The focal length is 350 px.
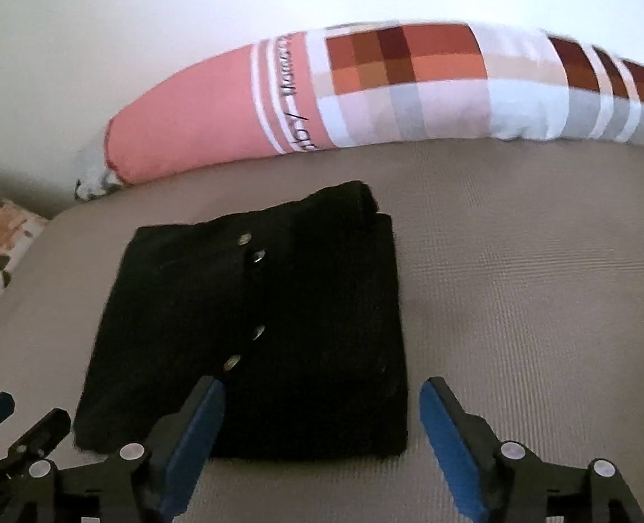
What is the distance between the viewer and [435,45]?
311 mm

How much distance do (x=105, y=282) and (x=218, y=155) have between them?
0.23 metres

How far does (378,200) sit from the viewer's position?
13.30 inches

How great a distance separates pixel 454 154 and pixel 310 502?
1.227ft

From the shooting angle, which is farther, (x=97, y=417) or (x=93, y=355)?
(x=93, y=355)

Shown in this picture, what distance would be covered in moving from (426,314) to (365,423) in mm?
98

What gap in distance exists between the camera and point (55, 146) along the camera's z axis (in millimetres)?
548

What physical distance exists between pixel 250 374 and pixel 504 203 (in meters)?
0.28

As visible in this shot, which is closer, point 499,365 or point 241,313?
point 499,365

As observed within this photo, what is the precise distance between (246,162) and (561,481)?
0.47m

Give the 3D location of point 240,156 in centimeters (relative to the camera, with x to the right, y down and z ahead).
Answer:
(-11.1, -14.5, 45.0)

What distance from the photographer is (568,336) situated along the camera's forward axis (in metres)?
0.20

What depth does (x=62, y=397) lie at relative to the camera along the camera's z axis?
251 mm

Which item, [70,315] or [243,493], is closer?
[243,493]

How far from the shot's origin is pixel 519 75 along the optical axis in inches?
11.60

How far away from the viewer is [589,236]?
0.25 meters

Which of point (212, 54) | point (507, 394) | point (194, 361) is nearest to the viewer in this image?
point (507, 394)

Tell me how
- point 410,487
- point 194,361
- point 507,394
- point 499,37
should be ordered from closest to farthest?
1. point 410,487
2. point 507,394
3. point 194,361
4. point 499,37

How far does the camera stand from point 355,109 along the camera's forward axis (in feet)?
1.19

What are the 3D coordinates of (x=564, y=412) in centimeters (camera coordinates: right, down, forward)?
(15.4, 9.1, 16.2)

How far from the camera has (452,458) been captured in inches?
3.08

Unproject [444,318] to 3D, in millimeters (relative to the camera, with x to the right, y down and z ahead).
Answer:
(87, 39, 232)

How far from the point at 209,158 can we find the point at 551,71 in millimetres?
458
